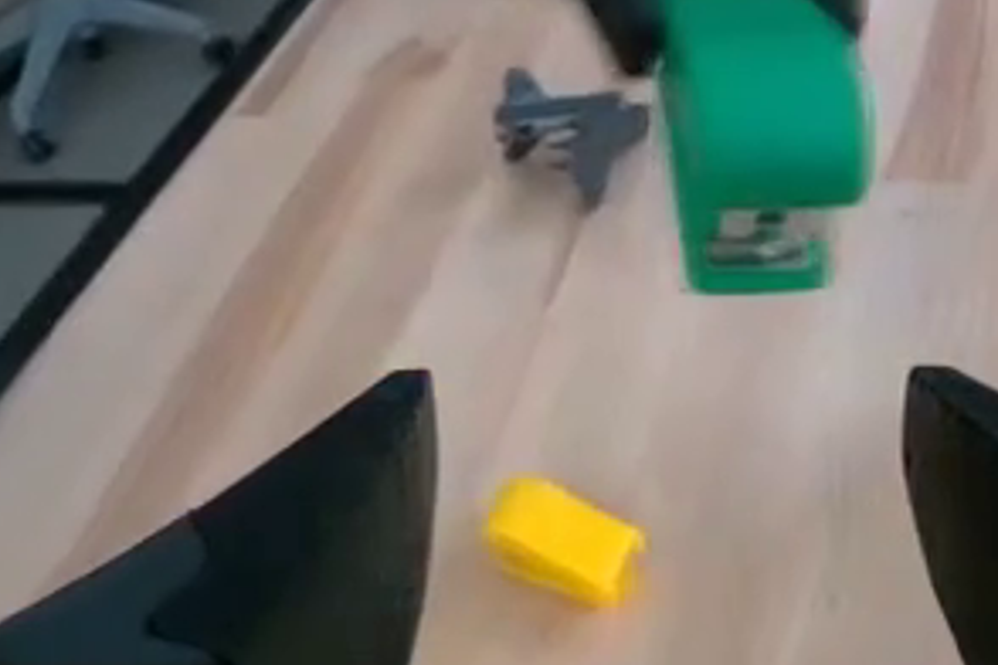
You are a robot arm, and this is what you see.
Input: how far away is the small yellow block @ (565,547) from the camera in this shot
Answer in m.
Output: It's about 0.267 metres away.
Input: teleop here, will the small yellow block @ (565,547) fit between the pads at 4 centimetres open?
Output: Yes
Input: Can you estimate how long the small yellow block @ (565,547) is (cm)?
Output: That's around 3.7 centimetres.
